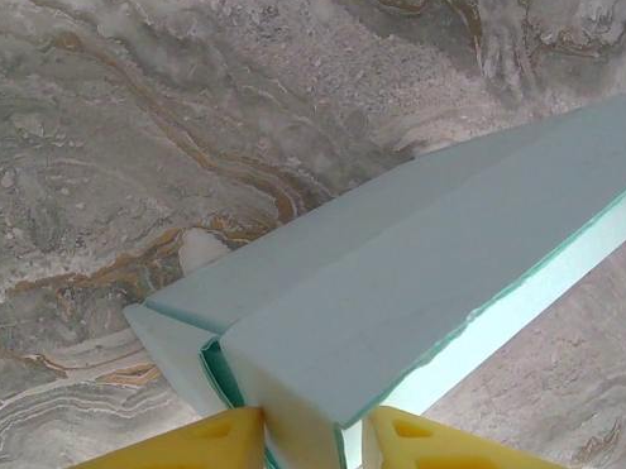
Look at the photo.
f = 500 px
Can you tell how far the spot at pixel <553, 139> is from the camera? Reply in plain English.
Maybe 0.147 m.

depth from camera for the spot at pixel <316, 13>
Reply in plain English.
0.232 m.

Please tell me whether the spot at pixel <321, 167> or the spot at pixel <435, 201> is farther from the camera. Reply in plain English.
That's the spot at pixel <321, 167>.

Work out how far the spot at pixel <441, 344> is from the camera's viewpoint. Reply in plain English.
Approximately 0.082 m.

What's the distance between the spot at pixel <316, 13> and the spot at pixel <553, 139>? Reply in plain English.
The distance is about 0.133 m.

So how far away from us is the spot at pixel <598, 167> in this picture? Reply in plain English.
Maybe 0.124 m.

